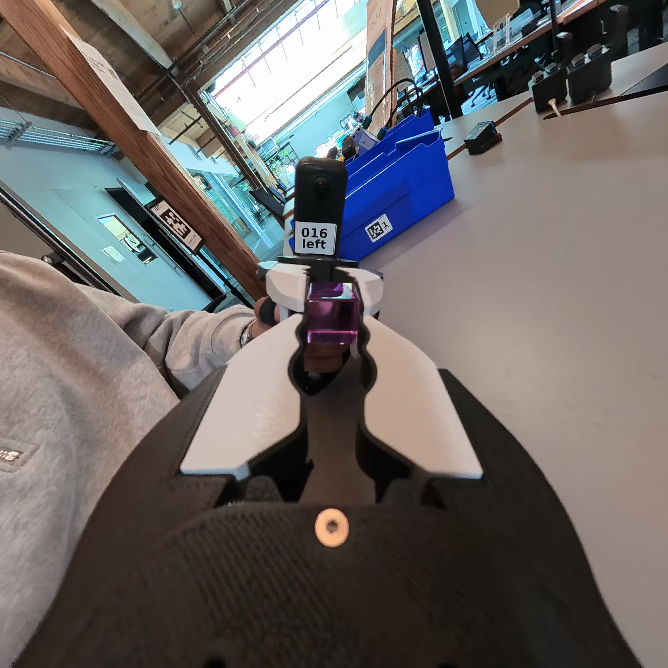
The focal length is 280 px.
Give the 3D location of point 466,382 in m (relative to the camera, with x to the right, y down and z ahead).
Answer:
(0.096, 0.035, 0.202)

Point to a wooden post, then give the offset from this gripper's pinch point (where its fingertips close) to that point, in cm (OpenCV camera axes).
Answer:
[144, 159], offset (-102.1, -93.7, 136.8)

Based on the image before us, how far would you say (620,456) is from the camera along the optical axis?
0.128m

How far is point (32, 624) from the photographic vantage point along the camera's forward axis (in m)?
0.168

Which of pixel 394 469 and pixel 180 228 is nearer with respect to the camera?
pixel 394 469

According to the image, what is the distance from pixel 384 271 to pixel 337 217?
6.82 inches

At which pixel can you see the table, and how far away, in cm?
[542, 289], 22.5 cm

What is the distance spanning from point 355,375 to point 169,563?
0.776ft

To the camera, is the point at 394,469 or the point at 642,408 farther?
the point at 642,408

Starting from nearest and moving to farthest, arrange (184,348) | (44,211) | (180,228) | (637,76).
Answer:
1. (184,348)
2. (637,76)
3. (180,228)
4. (44,211)

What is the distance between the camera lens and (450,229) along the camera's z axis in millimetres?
393

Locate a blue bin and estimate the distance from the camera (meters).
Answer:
(397,191), 0.440 meters

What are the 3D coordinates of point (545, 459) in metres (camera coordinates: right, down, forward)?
(0.108, 0.064, 0.143)

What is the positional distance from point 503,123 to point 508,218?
0.472 meters

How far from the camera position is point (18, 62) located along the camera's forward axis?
3.062m

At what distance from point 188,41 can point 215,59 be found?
44.4 cm

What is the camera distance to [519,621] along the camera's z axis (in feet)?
0.133

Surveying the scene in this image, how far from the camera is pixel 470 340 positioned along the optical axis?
0.228m

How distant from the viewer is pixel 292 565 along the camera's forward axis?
4.6 cm

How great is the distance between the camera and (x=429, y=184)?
444 mm
